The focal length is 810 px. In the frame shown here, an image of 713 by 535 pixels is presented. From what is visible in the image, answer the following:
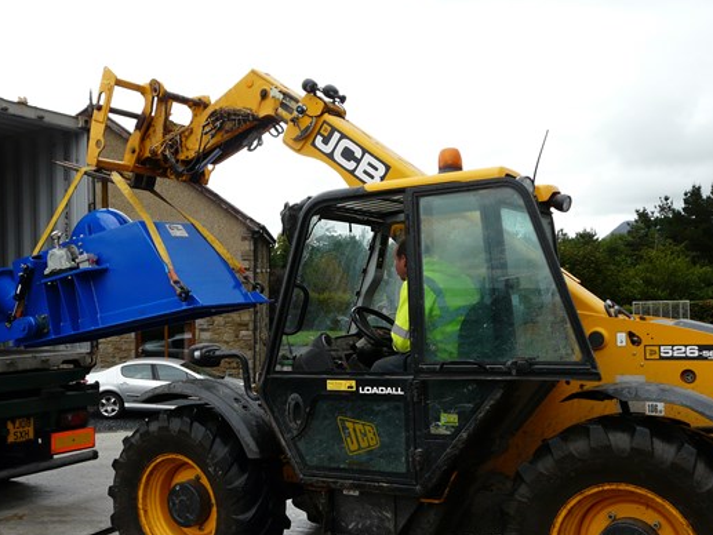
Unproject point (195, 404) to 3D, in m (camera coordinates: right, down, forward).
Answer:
(-0.96, 0.81, 4.75)

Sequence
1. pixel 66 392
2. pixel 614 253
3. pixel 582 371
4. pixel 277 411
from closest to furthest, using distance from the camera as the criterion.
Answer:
pixel 582 371, pixel 277 411, pixel 66 392, pixel 614 253

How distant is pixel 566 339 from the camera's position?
365cm

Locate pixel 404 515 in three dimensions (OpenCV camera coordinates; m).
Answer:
(0.24, 1.25, 4.02)

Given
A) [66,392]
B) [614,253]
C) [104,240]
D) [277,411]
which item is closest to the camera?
[277,411]

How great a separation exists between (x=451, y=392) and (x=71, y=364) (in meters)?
4.63

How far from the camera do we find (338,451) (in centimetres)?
414

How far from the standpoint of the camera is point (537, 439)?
163 inches

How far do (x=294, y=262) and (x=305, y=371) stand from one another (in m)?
0.60

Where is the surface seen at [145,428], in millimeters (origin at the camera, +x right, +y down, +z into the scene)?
(-1266, 964, 4804)

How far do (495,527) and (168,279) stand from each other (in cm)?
274

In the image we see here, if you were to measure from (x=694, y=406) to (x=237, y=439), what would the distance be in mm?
2402

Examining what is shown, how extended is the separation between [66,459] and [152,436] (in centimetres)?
278

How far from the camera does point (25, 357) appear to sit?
6.79 metres

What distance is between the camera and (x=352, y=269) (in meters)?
5.09

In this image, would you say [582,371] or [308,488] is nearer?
[582,371]

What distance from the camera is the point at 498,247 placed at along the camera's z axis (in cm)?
385

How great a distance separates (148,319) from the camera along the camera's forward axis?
5.56m

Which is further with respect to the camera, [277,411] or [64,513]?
[64,513]

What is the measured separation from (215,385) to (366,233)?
1.35 m

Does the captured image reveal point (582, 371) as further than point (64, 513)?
No

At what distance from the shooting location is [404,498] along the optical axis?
4.03m

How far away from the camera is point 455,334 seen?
3871 millimetres
